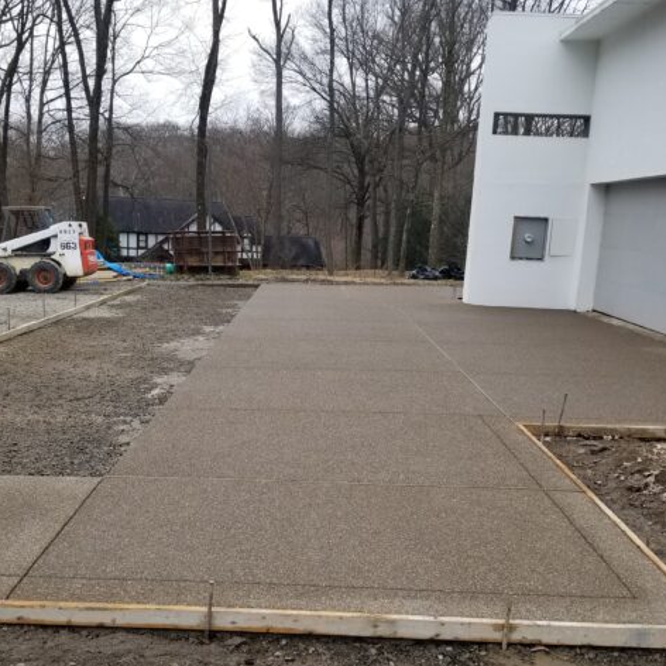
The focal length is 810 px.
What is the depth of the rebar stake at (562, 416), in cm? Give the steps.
Opposite edges: (565, 392), (559, 435)
Actual size ≈ 35.6 cm
Apparent size = sqrt((565 - 559)^2 + (435 - 392)^2) = 43 px
Depth = focal length * actual size / apparent size = 810 * 35.6 / 43 = 670.6 cm
